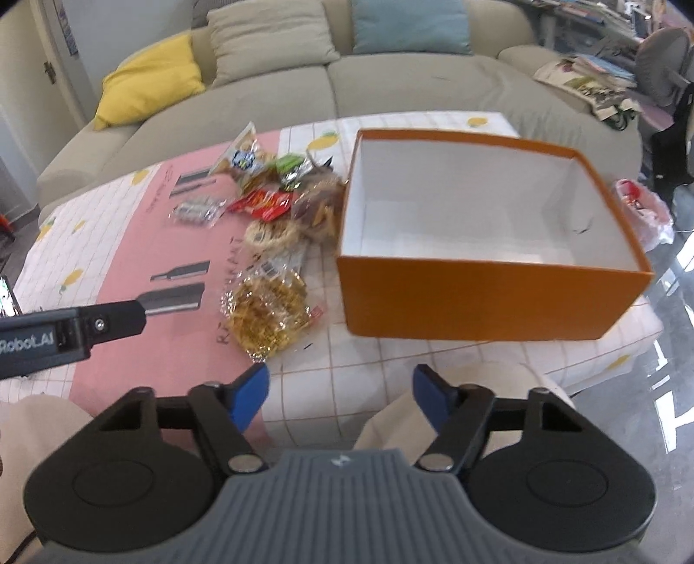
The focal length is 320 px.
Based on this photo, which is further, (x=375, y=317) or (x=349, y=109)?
(x=349, y=109)

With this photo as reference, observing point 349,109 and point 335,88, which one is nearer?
point 349,109

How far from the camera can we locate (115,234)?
0.496 metres

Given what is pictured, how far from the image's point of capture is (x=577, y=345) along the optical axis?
0.285 m

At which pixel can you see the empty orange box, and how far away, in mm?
(490, 300), 245 mm

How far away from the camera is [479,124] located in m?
0.574

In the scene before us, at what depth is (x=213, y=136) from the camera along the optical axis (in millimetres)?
674

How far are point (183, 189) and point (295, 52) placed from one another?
2.321 ft

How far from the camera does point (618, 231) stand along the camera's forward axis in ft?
0.799

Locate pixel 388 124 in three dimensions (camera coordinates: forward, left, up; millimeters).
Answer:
(593, -94, 341)

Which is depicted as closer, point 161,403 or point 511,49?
point 161,403

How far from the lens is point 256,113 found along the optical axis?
2.308ft

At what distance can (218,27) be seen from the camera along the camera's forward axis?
0.842m

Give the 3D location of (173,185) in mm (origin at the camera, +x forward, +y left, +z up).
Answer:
(557, 333, 212)

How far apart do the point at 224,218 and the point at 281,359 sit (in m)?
0.261

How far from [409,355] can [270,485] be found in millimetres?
272

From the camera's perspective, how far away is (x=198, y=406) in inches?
2.98

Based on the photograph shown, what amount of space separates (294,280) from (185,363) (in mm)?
155
